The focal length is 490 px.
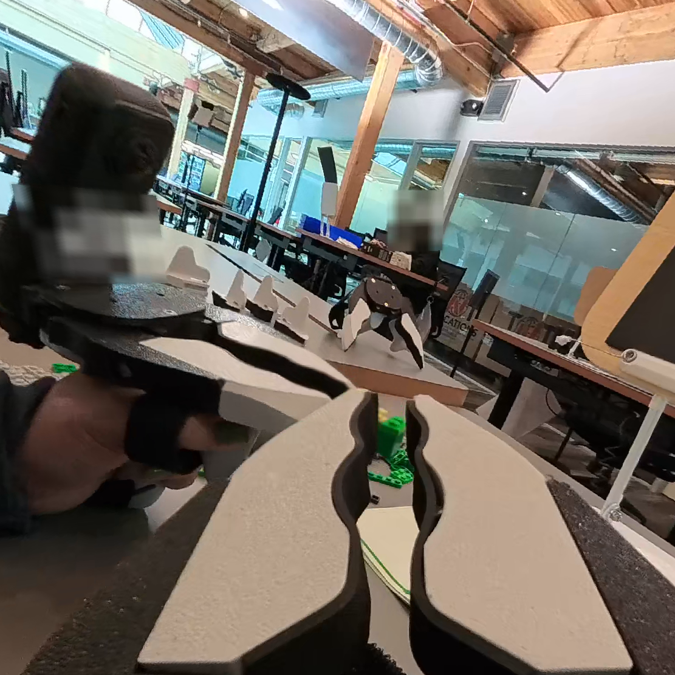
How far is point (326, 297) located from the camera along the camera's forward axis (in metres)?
4.608

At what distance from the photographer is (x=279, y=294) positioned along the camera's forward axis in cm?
108.3

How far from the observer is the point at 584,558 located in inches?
2.69

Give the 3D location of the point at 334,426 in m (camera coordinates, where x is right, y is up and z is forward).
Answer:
(0.000, -0.021, 0.109)

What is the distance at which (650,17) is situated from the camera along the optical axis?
4.328m

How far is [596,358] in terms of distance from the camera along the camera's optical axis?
434 mm

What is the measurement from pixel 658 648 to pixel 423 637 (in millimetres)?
32

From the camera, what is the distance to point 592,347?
1.455 ft

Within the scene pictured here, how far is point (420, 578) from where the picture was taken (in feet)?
0.221

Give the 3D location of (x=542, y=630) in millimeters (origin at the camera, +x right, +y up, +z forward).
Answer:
(28, -40, 57)

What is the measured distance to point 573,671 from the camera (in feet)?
0.170

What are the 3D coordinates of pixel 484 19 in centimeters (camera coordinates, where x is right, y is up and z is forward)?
(157.7, 310.0, 561.9)

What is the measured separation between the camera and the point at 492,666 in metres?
0.055
